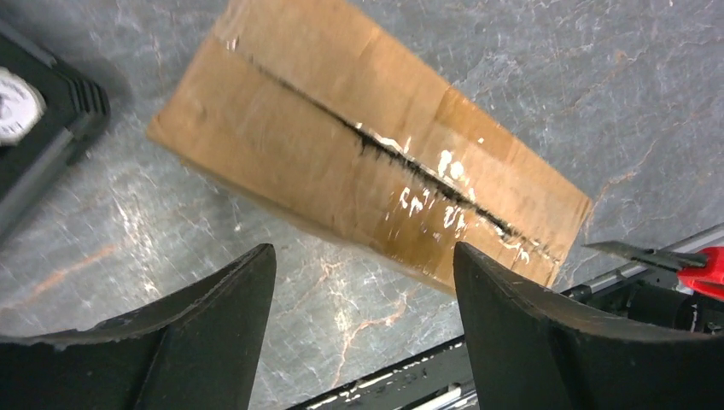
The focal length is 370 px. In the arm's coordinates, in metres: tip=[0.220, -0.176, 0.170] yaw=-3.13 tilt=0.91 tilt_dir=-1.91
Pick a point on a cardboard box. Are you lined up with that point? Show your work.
Cardboard box: at (310, 114)
Spot straight below the gripper: (363, 252)
Gap right in the picture: about -0.023 m
Gap up in the picture: about 0.051 m
Picture right, in the arm's axes = (cos(yaw), sin(yaw)) = (cos(-3.13), sin(-3.13)) = (-1.000, -0.012)
Picture up, in the arm's axes = (-sin(yaw), cos(yaw)) = (0.012, -1.000)
Move = gap right * picture right + gap up * picture up = -0.023 * (-1.000, -0.012) + 0.051 * (0.012, -1.000) = (0.024, -0.051) m
New position = tip + move = (0.220, -0.176) + (0.024, -0.051) = (0.244, -0.227) m
Length of the move = sqrt(0.024^2 + (-0.051)^2) = 0.056 m
Lined up (within 0.02 m)? 0.056 >= 0.02, so no
